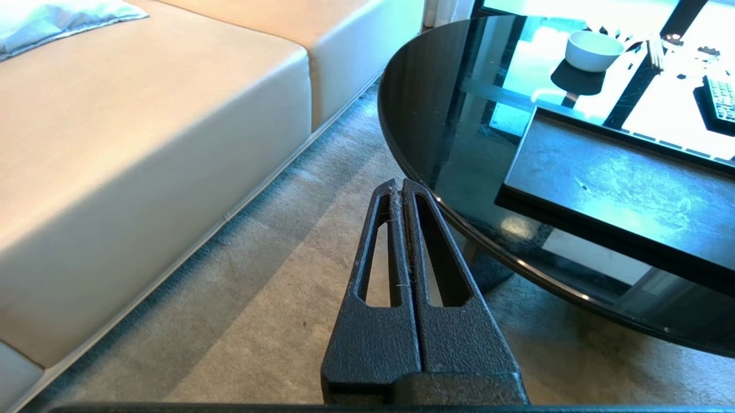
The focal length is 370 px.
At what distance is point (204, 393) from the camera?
2.481ft

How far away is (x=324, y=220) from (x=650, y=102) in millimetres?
805

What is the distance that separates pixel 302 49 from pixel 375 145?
1.493 ft

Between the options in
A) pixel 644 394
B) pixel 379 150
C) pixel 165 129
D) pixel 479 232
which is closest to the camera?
pixel 479 232

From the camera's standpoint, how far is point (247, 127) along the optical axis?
2.694 feet

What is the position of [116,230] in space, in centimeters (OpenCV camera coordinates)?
(-41.1, 2.5, 61.3)

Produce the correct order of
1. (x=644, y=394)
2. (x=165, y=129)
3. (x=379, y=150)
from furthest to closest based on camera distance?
(x=379, y=150), (x=644, y=394), (x=165, y=129)

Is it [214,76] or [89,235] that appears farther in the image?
[214,76]

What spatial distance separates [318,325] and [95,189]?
51.6 cm

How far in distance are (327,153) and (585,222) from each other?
2.987 feet

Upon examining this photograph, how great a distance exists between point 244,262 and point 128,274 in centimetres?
31.4

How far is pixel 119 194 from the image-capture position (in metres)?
0.587

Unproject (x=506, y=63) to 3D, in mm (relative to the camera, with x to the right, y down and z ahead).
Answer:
(311, -343, 845)

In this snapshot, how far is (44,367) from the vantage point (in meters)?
0.629

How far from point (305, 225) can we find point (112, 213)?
0.526 meters

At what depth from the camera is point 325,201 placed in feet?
3.703

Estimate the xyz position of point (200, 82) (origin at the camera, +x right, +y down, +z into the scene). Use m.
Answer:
(-0.332, -0.265, 0.745)

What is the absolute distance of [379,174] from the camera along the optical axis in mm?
1214

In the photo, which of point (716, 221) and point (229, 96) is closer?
point (716, 221)

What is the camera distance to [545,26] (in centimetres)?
101.2

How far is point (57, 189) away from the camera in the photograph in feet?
1.754

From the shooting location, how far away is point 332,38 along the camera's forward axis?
3.294ft

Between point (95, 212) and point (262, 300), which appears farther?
point (262, 300)
